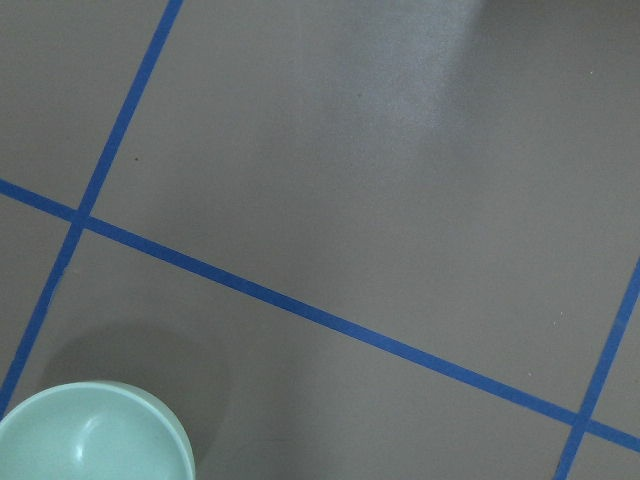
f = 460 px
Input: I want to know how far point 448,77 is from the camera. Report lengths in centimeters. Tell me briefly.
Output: Point 448,77 lies at roughly 34.8 centimeters from the camera.
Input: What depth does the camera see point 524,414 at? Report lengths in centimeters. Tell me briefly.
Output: Looking through the camera, point 524,414 is about 34.2 centimeters away.
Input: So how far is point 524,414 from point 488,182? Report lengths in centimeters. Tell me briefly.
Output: The distance separating point 524,414 and point 488,182 is roughly 17.5 centimeters.
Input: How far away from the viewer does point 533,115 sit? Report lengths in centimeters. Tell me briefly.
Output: The camera is separated from point 533,115 by 34.7 centimeters.
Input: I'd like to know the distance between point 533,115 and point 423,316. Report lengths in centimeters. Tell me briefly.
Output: Point 423,316 lies at a distance from point 533,115 of about 17.3 centimeters.
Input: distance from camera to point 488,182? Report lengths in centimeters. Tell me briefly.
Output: Looking through the camera, point 488,182 is about 34.6 centimeters away.
